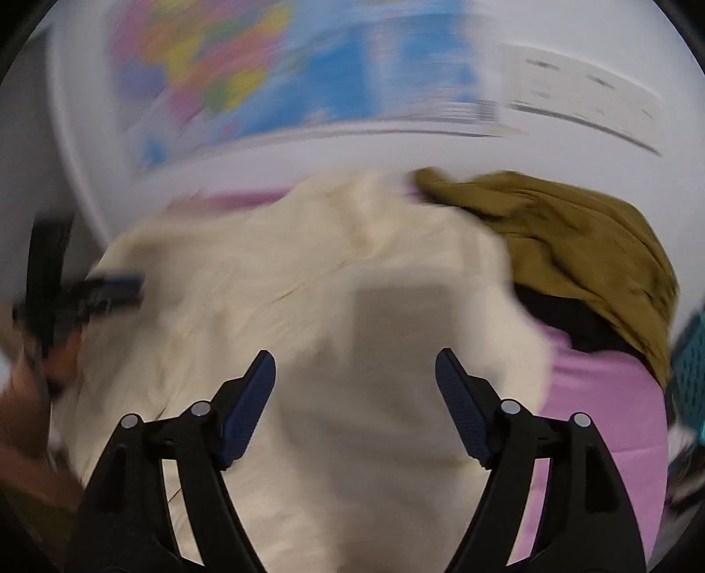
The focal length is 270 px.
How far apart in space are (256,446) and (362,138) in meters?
0.426

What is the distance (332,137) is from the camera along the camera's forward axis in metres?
0.401

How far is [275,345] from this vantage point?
23.4 centimetres

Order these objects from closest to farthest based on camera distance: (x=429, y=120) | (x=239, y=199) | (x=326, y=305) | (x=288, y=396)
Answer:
(x=288, y=396) < (x=326, y=305) < (x=429, y=120) < (x=239, y=199)

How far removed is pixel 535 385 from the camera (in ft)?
0.517

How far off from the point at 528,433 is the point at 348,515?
0.145 m

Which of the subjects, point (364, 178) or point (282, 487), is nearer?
point (282, 487)

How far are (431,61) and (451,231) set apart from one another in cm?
24.7

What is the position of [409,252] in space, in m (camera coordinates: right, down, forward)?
(0.053, -0.038, 0.272)

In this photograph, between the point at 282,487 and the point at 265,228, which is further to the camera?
the point at 265,228

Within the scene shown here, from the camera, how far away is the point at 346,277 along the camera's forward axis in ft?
0.899

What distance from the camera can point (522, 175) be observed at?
0.277 meters

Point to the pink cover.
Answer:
(604, 419)

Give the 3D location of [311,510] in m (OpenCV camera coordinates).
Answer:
(-0.030, 0.151, 0.142)

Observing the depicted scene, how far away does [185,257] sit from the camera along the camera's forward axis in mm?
332

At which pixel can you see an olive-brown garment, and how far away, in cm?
(573, 238), 22.3 cm

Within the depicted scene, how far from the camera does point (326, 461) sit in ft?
0.548

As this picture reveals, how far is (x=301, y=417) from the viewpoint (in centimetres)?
19.1

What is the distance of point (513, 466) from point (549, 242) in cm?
27.2
